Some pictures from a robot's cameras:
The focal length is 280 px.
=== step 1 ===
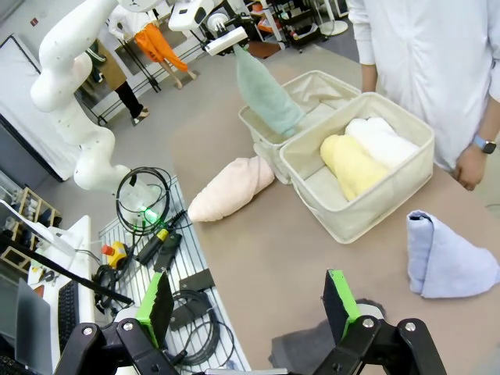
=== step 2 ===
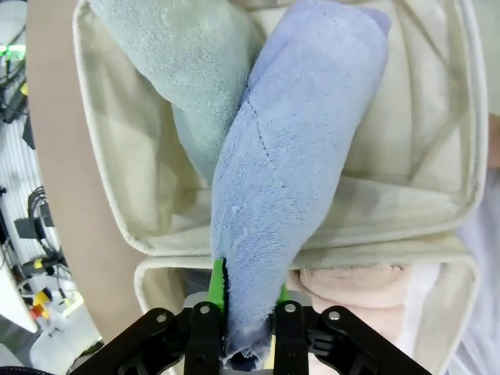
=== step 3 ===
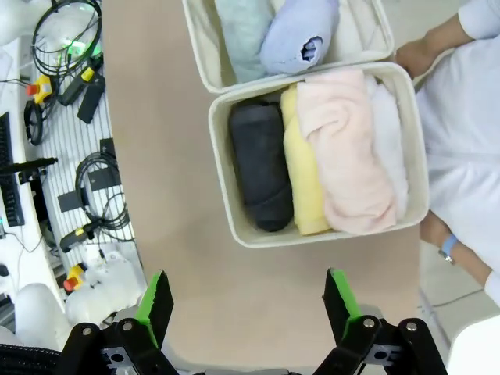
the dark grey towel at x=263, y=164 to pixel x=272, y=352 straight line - 449mm
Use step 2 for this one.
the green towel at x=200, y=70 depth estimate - 149mm
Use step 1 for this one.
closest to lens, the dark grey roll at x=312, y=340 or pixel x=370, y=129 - The dark grey roll at x=312, y=340
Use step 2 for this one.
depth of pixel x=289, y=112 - 128mm
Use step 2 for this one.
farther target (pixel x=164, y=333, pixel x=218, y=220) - Pixel x=218, y=220
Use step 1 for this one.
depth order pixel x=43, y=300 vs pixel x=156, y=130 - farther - Pixel x=156, y=130
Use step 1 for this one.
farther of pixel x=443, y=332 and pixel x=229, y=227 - Pixel x=229, y=227
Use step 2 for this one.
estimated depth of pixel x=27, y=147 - 565mm
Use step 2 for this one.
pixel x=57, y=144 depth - 359mm
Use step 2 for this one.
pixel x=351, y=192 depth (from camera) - 220mm
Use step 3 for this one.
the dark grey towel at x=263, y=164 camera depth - 429mm
